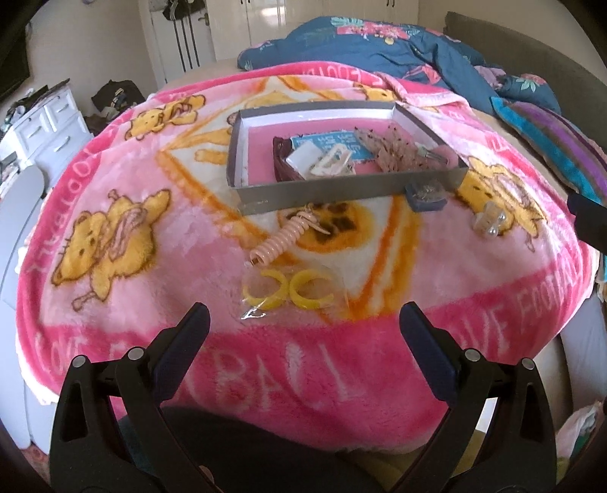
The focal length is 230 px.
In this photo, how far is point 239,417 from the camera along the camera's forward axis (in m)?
0.12

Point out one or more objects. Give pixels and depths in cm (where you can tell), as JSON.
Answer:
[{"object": "shallow grey cardboard box", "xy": [323, 192], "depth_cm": 23.7}, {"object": "blue printed card", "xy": [334, 146]}, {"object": "dark red band", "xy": [283, 167]}, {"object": "pale coiled hair tie", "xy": [279, 241]}, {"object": "blue flowered quilt", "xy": [379, 49], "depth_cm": 46.6}, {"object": "clear plastic bag", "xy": [290, 294]}]

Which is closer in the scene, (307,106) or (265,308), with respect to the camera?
(265,308)

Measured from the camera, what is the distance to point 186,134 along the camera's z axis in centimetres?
37.8

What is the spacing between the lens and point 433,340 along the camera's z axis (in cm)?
7.4

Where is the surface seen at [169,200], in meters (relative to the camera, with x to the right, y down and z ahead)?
(-0.175, -0.054, 0.267)

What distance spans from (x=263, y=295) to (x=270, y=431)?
0.11m

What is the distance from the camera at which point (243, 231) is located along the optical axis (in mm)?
228

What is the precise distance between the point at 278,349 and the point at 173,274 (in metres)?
0.12

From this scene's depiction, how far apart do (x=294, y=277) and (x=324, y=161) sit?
0.465 ft

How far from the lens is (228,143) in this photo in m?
0.34

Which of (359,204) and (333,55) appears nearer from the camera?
(359,204)

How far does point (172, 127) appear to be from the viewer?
1.320 feet

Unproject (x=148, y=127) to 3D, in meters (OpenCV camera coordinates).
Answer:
(-0.355, -0.261, 0.403)

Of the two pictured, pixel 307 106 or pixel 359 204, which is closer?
pixel 359 204

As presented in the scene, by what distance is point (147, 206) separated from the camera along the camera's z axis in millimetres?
263

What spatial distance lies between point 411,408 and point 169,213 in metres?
0.32

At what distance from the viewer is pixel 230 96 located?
49.8 centimetres
